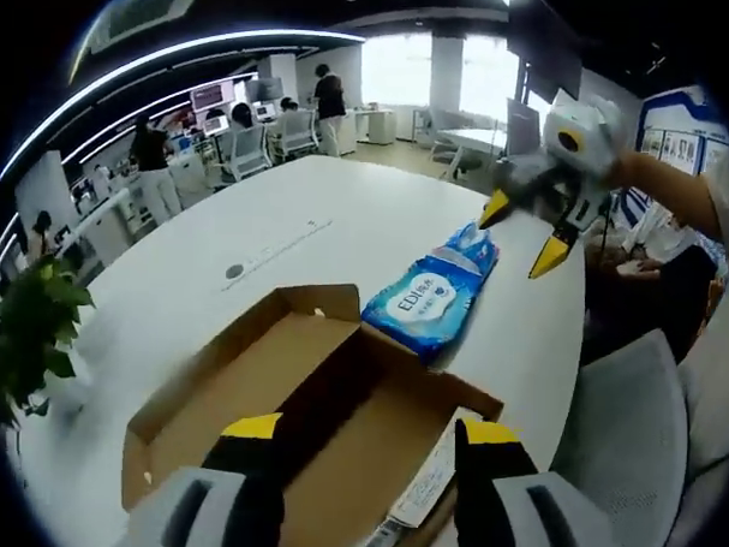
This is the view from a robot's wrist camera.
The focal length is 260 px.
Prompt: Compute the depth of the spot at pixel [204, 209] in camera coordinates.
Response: 72.6 centimetres from the camera.

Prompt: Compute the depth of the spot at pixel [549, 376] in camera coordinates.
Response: 26.0 centimetres from the camera.

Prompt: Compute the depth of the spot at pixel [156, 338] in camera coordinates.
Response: 32.9 centimetres from the camera.

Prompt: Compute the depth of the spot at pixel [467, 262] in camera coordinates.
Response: 38.3 centimetres from the camera.

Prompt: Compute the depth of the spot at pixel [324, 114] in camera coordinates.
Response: 279.6 centimetres from the camera.

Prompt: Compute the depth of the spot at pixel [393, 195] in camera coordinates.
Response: 68.4 centimetres from the camera.

